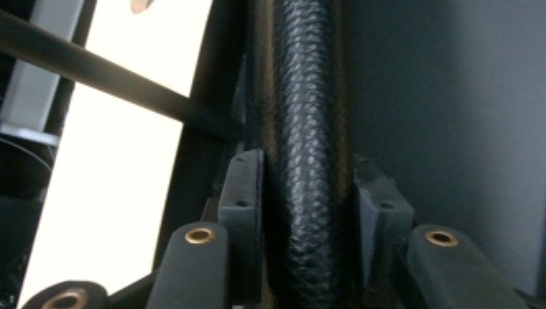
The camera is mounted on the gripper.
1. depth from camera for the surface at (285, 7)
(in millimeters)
106 mm
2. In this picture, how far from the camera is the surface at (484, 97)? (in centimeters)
12.8 cm
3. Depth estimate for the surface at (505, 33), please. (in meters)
0.128 m
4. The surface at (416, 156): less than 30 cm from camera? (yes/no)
yes
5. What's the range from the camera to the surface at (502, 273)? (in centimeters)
11.4 cm
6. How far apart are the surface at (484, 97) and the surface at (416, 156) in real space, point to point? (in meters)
0.031 m
